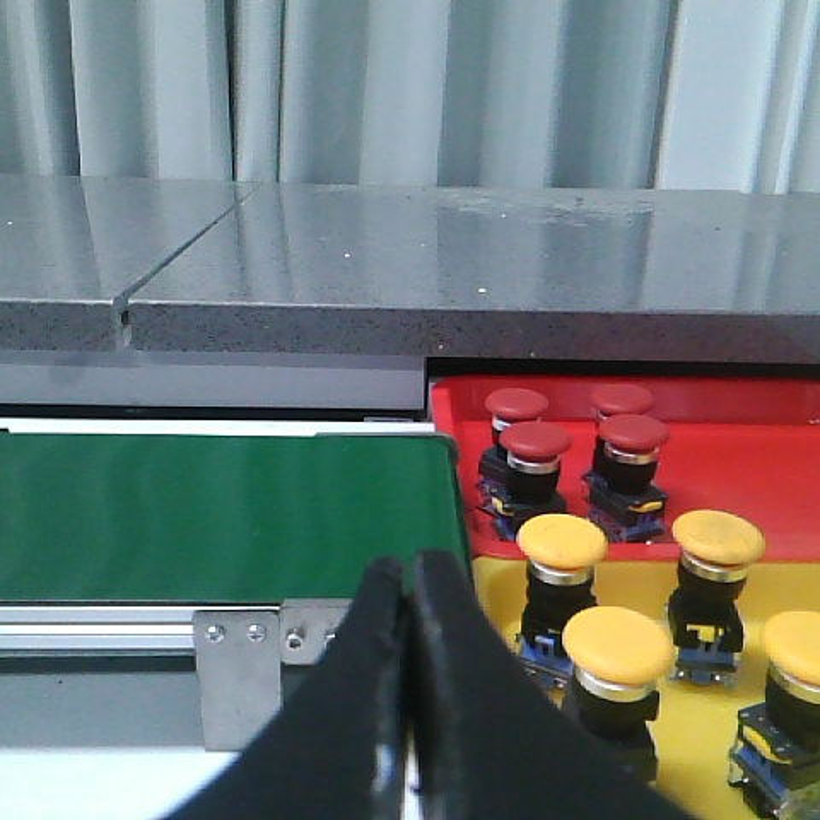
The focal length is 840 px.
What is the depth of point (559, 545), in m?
0.36
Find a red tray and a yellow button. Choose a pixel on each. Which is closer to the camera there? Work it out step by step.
Red tray: at (807, 460), depth ~ 59.7 cm
Yellow button: at (612, 641), depth ~ 29.9 cm
Compare the depths: 29.9 < 59.7
Answer: yellow button
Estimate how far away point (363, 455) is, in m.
0.45
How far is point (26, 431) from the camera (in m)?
0.62
